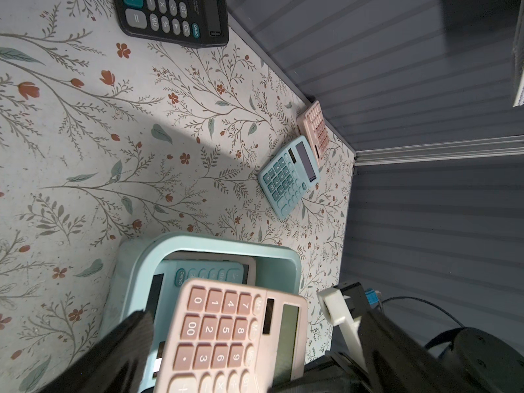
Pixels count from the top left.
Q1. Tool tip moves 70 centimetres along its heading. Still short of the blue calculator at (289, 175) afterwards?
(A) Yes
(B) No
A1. (B) No

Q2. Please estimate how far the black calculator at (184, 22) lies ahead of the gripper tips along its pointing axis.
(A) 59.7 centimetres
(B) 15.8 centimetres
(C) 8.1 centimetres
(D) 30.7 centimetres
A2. (D) 30.7 centimetres

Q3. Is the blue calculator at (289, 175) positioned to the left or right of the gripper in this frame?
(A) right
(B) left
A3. (A) right

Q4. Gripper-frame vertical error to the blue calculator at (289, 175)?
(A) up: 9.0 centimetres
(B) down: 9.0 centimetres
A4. (B) down: 9.0 centimetres

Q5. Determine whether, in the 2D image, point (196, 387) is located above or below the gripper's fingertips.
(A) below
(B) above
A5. (A) below

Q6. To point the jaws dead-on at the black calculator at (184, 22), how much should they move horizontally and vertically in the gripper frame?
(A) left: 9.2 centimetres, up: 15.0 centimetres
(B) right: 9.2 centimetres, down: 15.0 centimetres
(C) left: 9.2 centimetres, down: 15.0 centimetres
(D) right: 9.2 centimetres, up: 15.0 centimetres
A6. (A) left: 9.2 centimetres, up: 15.0 centimetres

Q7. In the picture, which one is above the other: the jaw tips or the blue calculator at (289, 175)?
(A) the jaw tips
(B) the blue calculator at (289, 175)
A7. (B) the blue calculator at (289, 175)

